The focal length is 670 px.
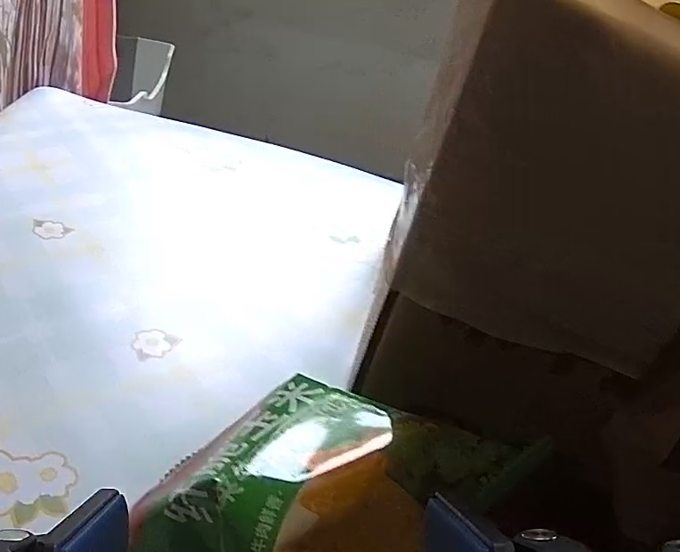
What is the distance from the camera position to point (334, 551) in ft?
0.566

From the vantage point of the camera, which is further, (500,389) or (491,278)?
(500,389)

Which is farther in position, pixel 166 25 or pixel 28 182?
pixel 166 25

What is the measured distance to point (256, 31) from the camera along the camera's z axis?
4.637ft

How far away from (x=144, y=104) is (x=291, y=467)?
0.868 m

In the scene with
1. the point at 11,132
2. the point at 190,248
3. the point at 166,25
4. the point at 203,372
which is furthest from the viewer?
the point at 166,25

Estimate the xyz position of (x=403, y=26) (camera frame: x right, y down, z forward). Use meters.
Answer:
(0.150, -0.561, 1.424)

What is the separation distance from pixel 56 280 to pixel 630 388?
28.2 cm

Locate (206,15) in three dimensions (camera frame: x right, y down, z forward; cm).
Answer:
(-28.3, -58.3, 138.1)

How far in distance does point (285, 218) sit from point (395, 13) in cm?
112.2

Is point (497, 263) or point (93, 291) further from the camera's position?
point (93, 291)

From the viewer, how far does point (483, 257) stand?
0.214m

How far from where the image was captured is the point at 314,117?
1.544 m

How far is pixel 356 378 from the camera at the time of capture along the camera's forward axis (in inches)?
10.13

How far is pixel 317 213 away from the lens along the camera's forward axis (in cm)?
45.5

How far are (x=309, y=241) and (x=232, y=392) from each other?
5.68 inches

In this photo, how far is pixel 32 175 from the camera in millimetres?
411

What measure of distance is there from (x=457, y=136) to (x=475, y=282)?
5.1cm

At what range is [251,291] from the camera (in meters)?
0.368

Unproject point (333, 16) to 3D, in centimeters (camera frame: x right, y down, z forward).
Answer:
(-0.5, -57.6, 140.4)

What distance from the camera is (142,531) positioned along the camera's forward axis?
175 mm

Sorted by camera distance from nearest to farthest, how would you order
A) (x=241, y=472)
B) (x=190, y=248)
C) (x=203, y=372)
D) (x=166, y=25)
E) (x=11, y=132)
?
1. (x=241, y=472)
2. (x=203, y=372)
3. (x=190, y=248)
4. (x=11, y=132)
5. (x=166, y=25)

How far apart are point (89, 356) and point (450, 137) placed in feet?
0.649
